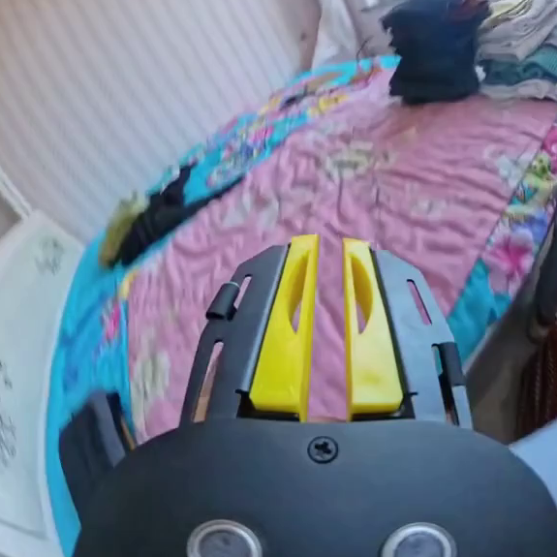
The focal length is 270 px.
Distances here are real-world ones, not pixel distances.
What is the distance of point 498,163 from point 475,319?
1.233 feet

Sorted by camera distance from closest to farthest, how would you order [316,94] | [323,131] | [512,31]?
[512,31] < [323,131] < [316,94]

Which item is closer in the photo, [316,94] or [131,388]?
[131,388]

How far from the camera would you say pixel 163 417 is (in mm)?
544

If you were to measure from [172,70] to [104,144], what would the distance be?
790 mm

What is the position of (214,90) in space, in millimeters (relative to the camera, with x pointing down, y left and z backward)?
(-1516, 608, -1915)

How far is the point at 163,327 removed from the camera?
29.56 inches

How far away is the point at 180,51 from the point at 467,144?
223.1 centimetres

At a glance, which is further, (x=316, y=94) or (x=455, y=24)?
(x=316, y=94)

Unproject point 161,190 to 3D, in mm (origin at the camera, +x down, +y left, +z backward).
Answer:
(-512, 745, -1576)

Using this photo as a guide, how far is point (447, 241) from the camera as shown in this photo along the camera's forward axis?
0.43 m

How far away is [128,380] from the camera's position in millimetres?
719

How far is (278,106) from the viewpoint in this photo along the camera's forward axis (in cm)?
157.6

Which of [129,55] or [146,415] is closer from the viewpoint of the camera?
[146,415]

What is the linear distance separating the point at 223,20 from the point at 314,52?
85.8cm

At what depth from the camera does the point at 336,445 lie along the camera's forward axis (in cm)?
5.1

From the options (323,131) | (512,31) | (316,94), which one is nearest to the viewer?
(512,31)

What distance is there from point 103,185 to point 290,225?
6.524ft

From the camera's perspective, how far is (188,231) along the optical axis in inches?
40.27

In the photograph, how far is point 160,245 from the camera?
1096mm

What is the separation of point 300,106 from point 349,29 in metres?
1.41

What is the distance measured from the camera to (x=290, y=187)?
836 millimetres

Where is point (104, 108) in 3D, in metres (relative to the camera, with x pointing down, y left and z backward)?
(-1.192, 1.418, -1.629)
